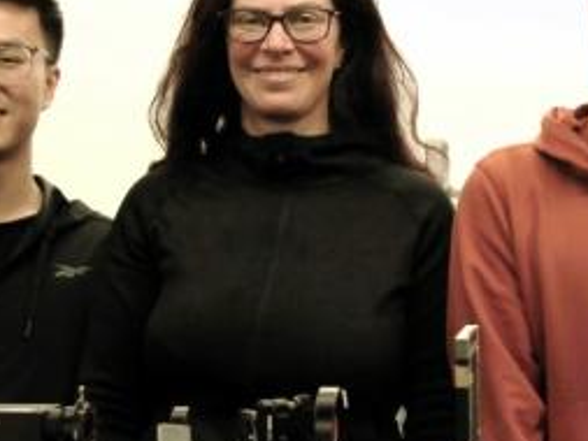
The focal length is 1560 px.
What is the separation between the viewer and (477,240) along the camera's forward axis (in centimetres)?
210

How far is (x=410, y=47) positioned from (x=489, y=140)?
32 cm

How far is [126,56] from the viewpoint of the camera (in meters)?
4.37

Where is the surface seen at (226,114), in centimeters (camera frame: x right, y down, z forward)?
(-10, -15, 232)

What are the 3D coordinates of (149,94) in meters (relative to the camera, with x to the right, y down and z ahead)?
(-0.39, -0.35, 4.36)

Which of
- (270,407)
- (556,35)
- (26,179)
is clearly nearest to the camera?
(270,407)

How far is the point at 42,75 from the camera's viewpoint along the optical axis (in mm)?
2500

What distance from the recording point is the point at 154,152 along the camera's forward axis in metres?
4.40

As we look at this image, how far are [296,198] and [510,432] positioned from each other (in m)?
0.45

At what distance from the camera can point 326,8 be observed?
7.23 ft

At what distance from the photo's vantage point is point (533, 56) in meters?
4.16

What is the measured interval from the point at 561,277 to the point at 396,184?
0.28m

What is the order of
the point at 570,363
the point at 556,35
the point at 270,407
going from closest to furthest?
the point at 270,407 < the point at 570,363 < the point at 556,35

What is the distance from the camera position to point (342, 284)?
2.09 metres

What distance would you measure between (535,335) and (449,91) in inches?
85.4

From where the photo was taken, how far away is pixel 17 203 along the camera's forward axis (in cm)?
250

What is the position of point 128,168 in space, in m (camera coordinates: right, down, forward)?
(-0.46, -0.14, 4.39)

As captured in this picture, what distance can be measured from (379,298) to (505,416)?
0.79ft

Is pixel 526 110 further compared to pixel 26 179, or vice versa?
pixel 526 110

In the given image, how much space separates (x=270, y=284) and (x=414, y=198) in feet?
0.83

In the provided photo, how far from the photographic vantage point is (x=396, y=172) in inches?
87.5
